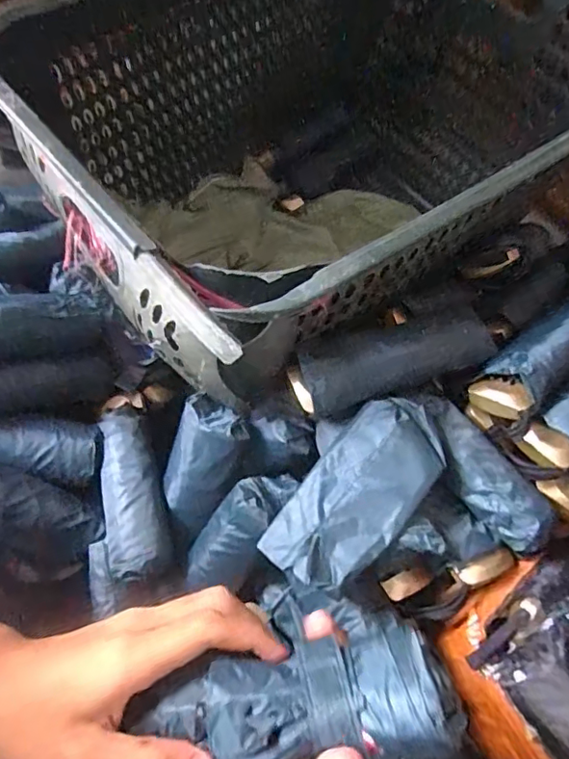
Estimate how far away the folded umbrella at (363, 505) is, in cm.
41.8
